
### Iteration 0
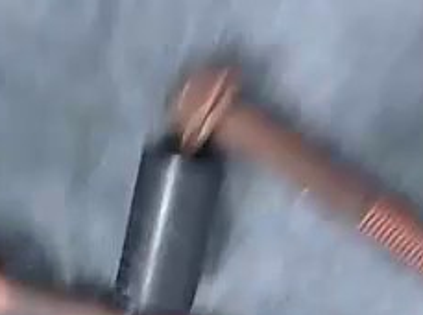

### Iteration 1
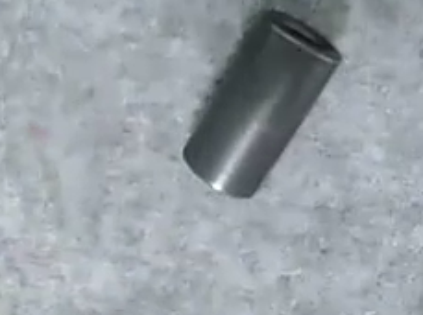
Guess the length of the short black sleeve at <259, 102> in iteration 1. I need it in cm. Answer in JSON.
{"result_cm": 3.7}
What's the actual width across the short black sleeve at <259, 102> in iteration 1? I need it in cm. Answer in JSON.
{"result_cm": 1.8}
